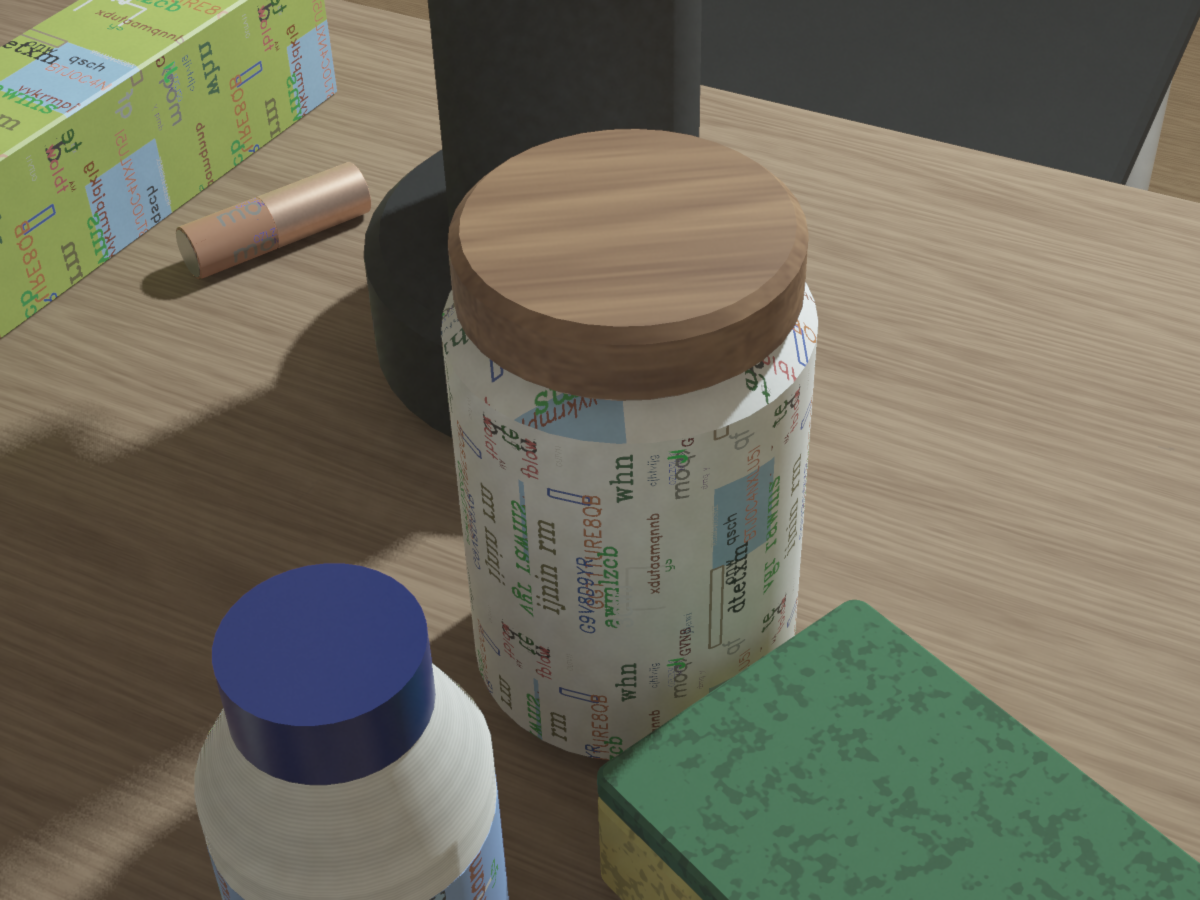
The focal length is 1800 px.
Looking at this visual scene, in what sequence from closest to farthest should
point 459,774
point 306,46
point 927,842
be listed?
point 459,774 → point 927,842 → point 306,46

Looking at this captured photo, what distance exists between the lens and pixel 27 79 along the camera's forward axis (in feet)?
1.479

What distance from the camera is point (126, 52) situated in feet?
1.508

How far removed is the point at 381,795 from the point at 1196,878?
13.2cm

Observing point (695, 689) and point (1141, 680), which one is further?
point (1141, 680)

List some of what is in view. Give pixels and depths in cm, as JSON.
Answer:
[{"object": "battery", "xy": [273, 220], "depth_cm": 46.2}]

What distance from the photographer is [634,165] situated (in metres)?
0.306

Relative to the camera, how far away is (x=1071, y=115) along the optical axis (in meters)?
1.256

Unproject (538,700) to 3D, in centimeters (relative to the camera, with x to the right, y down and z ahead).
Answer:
(-1.1, 4.7, 33.5)

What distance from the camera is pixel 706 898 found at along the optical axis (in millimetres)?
291

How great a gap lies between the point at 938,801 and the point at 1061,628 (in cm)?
8.2

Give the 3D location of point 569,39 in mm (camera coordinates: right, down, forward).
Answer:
(-6, -81, 354)

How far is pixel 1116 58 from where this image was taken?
4.300ft

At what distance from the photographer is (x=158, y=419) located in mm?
423

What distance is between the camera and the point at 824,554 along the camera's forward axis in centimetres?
38.5

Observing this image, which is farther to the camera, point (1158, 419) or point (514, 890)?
point (1158, 419)

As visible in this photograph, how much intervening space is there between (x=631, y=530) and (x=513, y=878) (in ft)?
0.245

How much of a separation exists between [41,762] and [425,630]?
0.134 metres
